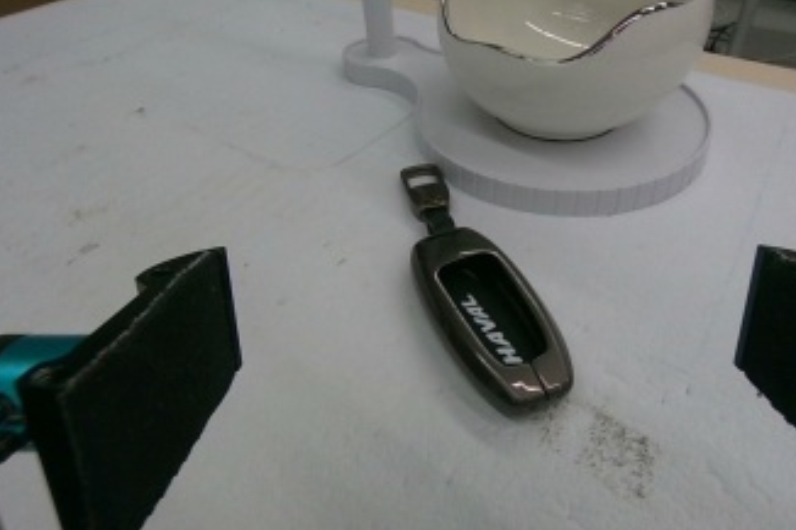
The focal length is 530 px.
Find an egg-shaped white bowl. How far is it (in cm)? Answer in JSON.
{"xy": [572, 30], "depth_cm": 31.7}
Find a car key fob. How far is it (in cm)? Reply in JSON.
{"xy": [489, 311], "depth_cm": 20.1}
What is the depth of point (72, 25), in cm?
50.5
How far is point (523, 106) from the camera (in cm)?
25.5
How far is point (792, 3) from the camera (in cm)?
217.1
